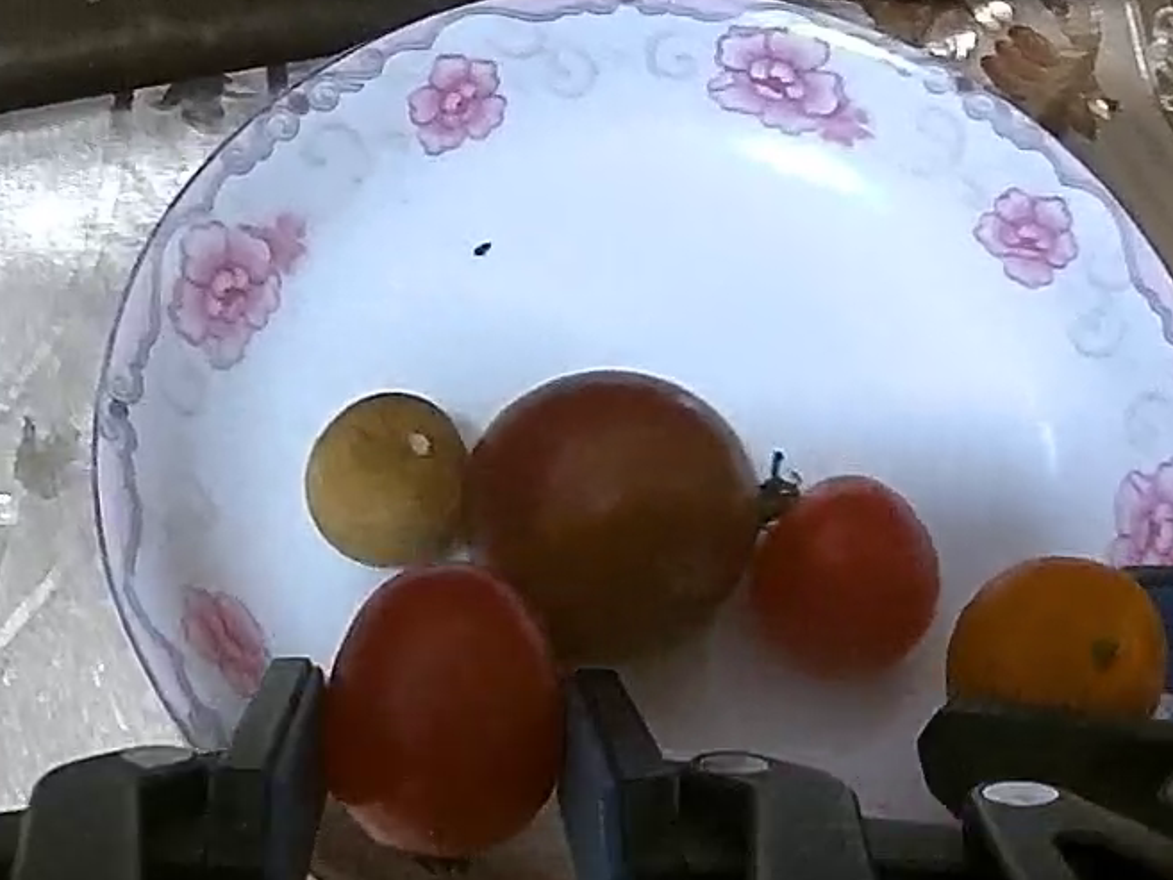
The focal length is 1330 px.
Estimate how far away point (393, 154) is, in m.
0.240
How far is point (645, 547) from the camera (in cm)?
18.0
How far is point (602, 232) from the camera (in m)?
0.246
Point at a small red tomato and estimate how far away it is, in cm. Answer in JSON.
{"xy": [447, 691], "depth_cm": 14.0}
